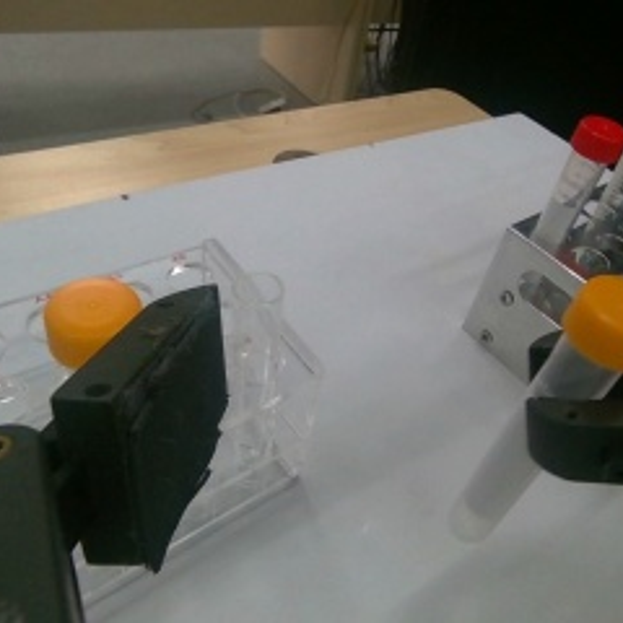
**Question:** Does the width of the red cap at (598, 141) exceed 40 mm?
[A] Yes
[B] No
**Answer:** [B]

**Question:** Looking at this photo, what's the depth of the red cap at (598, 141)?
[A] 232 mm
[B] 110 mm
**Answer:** [A]

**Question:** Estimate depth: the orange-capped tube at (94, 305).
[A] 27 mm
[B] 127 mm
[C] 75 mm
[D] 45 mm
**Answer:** [B]

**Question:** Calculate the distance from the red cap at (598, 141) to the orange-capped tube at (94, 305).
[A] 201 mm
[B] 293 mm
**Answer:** [A]

